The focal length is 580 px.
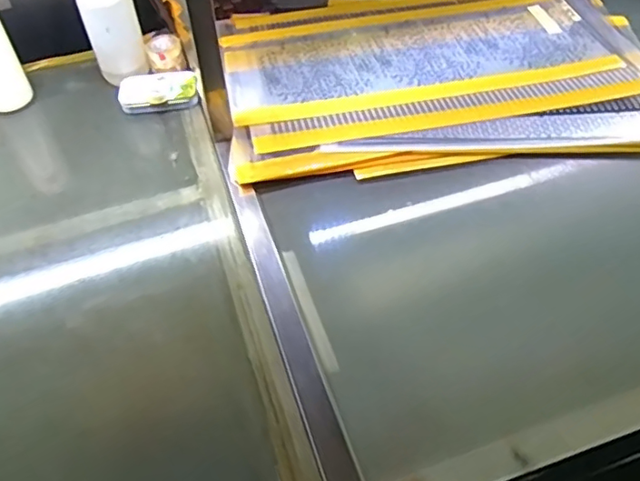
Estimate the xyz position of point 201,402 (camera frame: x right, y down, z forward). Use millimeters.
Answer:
(-110, 148, 553)

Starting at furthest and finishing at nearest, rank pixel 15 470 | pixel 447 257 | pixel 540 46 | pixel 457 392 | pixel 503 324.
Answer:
1. pixel 540 46
2. pixel 447 257
3. pixel 503 324
4. pixel 457 392
5. pixel 15 470

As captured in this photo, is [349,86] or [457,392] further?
[349,86]

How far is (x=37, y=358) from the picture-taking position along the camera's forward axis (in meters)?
0.593

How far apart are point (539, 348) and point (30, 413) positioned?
1.654ft

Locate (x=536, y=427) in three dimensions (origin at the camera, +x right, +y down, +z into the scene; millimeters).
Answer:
(195, 166, 545)

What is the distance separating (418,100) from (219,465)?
52.6cm

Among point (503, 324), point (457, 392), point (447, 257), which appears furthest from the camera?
point (447, 257)

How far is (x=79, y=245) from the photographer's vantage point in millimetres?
658

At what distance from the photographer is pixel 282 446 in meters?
0.525

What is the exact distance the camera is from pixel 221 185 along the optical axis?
2.324ft

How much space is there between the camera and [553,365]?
596 mm

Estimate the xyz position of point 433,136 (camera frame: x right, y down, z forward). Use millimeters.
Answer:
(148, -137, 748)

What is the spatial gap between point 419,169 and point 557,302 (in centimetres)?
22.0

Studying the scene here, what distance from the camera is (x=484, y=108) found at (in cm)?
78.9

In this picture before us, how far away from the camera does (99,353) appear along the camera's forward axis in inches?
23.45

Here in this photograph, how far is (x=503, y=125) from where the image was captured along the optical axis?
0.760m

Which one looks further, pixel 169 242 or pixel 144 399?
pixel 169 242

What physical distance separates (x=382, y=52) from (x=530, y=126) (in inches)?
9.97

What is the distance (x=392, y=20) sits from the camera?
918mm

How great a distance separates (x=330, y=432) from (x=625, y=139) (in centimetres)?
53.2

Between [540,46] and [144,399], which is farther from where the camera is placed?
[540,46]

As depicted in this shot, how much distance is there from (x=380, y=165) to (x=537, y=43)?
0.361 m
